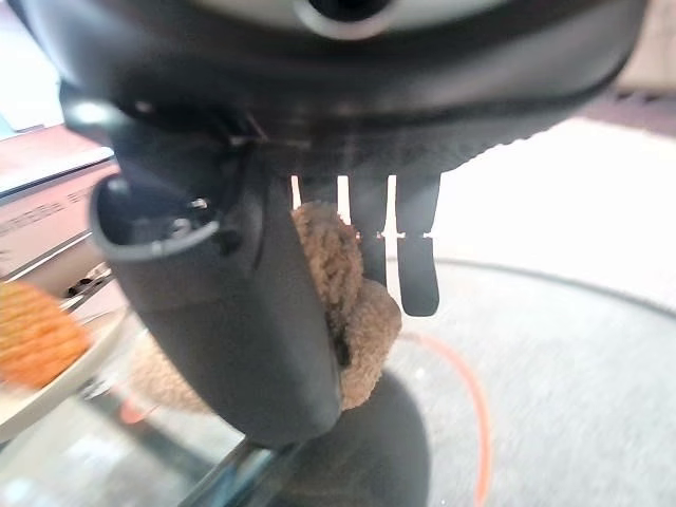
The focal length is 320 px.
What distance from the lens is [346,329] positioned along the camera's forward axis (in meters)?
0.098

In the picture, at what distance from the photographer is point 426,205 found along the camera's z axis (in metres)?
0.111

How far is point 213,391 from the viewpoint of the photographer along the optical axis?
0.241 ft

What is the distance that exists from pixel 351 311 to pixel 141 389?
109mm

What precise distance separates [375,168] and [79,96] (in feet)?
0.172

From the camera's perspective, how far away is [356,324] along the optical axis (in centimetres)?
9.8

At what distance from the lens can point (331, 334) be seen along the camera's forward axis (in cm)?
9.3

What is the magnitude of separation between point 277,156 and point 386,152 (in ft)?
0.068

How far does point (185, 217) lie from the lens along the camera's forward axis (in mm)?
55

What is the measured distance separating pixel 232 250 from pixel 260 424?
53 millimetres

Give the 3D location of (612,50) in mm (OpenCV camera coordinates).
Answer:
(40, -31, 46)

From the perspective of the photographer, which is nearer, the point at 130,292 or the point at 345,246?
the point at 130,292

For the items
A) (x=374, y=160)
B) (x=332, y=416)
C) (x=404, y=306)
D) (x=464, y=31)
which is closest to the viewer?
(x=464, y=31)

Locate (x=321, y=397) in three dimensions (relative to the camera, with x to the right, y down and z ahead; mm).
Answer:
(-4, 35, 83)

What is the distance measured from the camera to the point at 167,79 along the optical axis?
0.148ft

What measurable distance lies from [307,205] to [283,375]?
0.053m

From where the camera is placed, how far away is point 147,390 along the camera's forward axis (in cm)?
13.8

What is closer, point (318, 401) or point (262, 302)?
point (262, 302)

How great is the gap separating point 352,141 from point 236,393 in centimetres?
6.1

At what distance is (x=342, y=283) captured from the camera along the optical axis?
3.79 inches

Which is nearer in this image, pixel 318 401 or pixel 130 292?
pixel 130 292

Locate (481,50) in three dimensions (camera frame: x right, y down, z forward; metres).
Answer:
(0.020, -0.029, 0.043)

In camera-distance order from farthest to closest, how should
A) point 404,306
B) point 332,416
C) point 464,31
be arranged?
point 404,306 > point 332,416 > point 464,31
